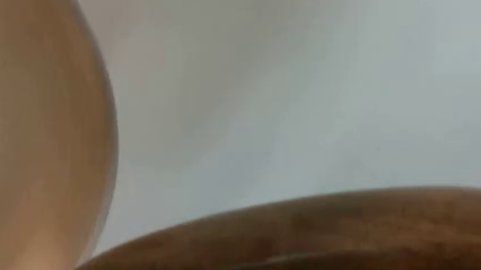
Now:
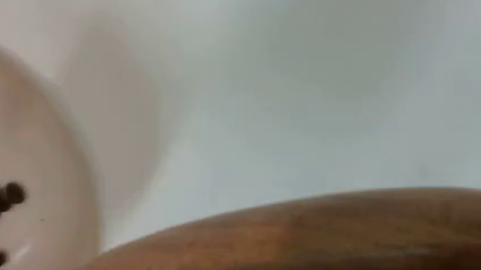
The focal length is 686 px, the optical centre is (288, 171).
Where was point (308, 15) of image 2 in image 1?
out of view
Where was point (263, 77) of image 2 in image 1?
[214, 29]
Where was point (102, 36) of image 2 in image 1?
out of view
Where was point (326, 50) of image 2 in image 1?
[284, 13]
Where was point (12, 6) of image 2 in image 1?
out of view
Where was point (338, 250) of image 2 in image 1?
moved
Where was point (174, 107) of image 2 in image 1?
[106, 43]
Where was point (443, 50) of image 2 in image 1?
[391, 39]
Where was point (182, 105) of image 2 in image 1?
[116, 42]
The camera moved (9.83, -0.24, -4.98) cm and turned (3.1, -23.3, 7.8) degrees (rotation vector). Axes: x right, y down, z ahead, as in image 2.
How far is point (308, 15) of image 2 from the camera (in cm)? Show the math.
Match in image 1: out of view, so can't triangulate
Estimated depth ≈ 35.4 cm
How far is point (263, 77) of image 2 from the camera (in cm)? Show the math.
Match in image 1: (214, 29)
Lens distortion: small
Without the rotation = (214, 29) rotated by (-3.1, 23.3, -7.8) degrees = (481, 56)
Shift in x = 481 - 263 = 218 px
Pixels from centre = 481 - 288 = 193 px
Depth = (focal length · move right - pixels from centre · move ahead) / shift = (686 · 9.83 - 193 · (-4.98)) / 218 = (6743.38 - (-961.14)) / 218 = 7704.52 / 218 = 35.3 cm
